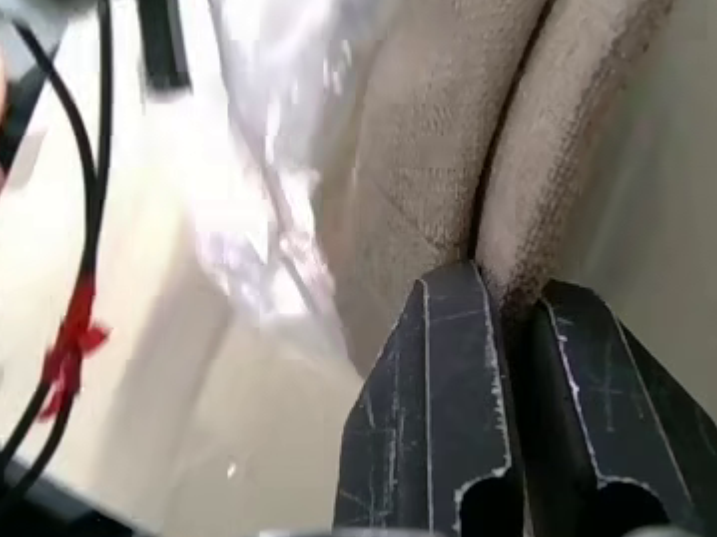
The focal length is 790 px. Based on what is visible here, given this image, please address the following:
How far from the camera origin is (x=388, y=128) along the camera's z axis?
112mm

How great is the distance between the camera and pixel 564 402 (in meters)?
0.07

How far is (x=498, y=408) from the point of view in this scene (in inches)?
2.60

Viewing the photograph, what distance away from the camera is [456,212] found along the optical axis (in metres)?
0.10

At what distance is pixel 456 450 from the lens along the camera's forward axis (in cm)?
6.3

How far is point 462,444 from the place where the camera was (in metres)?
0.06

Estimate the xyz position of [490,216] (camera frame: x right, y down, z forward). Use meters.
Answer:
(0.016, -0.006, 0.094)

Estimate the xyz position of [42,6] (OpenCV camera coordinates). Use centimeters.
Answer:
(-9.3, -7.8, 24.4)

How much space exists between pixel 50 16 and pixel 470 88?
0.19 m

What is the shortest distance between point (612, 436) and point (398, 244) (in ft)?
0.17

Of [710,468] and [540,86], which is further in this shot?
[540,86]

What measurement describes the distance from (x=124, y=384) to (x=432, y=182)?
11.76 inches

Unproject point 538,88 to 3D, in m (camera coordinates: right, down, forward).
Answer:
(0.021, -0.021, 0.089)

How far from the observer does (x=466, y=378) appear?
0.07 m

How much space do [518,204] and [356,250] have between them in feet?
0.14

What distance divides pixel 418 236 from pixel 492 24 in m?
0.03

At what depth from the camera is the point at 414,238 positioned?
107 mm

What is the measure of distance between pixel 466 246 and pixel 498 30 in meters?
0.03

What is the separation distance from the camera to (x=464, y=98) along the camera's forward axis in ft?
0.32
